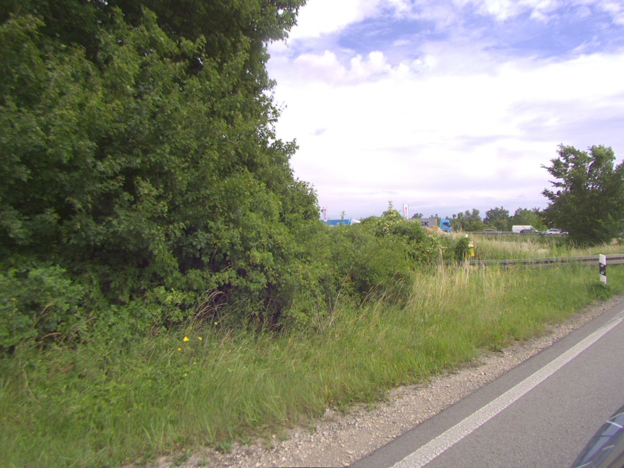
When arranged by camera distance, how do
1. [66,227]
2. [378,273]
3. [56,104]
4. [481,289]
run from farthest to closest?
[481,289] > [378,273] > [66,227] > [56,104]

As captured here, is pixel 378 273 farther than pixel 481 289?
No

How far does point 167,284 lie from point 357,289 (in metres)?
3.89

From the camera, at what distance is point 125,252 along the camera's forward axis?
4966 mm

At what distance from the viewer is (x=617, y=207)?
2683 cm

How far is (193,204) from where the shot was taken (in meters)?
5.23

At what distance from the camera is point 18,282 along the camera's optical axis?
4.14m

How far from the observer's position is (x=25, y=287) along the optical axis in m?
3.83

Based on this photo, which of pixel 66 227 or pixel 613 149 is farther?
pixel 613 149

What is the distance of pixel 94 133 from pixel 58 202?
1.43 metres

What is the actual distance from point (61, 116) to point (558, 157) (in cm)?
3265

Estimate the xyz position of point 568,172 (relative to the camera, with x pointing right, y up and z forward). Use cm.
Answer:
(1939, 445, 2952)

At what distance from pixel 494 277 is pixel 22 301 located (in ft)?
33.3

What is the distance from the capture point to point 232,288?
612 cm

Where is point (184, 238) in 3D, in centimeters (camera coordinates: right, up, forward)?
(-187, -7, 566)

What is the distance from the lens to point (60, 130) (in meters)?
3.72

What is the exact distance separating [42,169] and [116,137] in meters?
0.84

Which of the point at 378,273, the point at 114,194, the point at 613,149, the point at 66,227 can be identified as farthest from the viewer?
the point at 613,149

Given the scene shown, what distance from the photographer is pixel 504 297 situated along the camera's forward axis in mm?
8443

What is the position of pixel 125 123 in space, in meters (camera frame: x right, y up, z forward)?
(-2.14, 1.22, 4.41)

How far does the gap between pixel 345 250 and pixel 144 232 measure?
508 cm

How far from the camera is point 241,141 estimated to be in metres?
5.25

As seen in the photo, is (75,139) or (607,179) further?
(607,179)
